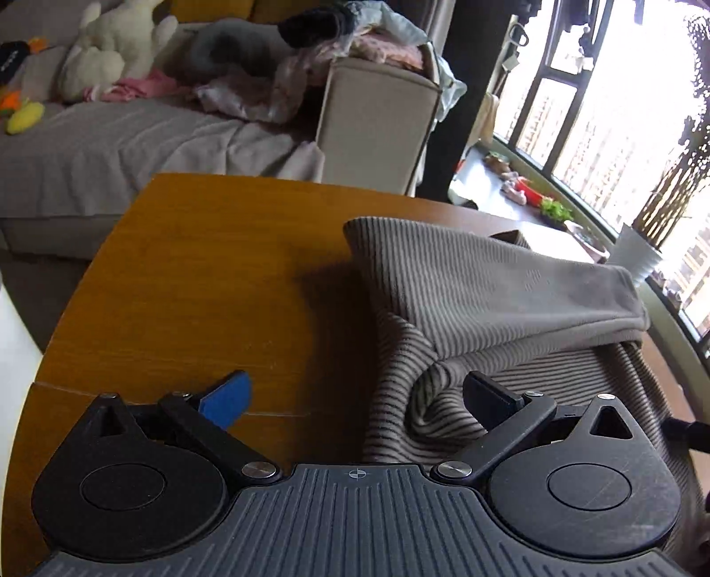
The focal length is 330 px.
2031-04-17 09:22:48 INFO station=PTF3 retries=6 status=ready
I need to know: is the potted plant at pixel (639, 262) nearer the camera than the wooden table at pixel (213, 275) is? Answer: no
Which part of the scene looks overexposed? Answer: The windows on the right
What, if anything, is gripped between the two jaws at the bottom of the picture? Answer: Nothing appears to be gripped
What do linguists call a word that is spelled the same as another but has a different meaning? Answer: Such a word is called a homograph.
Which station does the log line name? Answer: PTF3
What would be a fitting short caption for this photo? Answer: Striped garment on a living room table
